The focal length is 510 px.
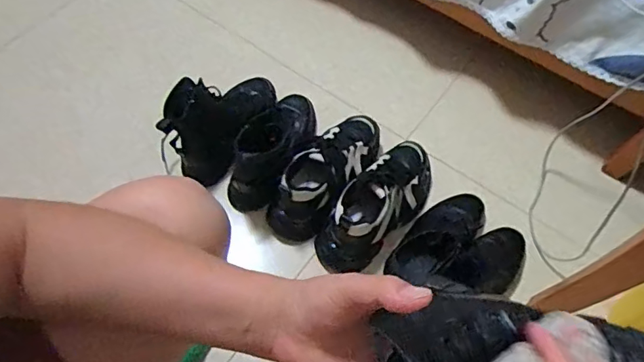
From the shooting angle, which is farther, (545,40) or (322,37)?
(322,37)

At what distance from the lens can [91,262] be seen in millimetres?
356

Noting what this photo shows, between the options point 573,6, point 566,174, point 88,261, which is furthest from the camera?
point 566,174

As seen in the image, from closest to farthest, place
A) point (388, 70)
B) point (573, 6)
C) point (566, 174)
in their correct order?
point (573, 6), point (566, 174), point (388, 70)

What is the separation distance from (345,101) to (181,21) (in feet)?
1.392

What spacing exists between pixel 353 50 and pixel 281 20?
201 millimetres

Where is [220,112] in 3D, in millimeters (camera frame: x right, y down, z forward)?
(-171, -115, 861)

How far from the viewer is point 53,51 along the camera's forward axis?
1115 millimetres

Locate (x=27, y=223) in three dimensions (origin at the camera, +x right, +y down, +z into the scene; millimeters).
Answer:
(-203, 30, 353)

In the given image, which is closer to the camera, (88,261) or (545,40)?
(88,261)

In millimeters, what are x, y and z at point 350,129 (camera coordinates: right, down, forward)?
(51, -92, 918)

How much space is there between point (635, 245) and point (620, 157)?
0.432 meters

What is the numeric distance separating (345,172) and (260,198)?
6.41 inches

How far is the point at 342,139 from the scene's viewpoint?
0.884 metres

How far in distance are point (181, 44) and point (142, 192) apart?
30.10 inches

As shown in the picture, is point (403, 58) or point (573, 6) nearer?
point (573, 6)

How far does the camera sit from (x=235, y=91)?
98.5cm

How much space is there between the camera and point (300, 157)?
2.824 ft

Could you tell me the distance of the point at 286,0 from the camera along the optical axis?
1.242m

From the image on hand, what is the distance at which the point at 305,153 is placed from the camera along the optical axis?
33.74 inches

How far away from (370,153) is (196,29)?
502 millimetres

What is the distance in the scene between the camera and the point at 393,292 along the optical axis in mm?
293

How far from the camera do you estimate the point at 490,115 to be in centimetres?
102.7
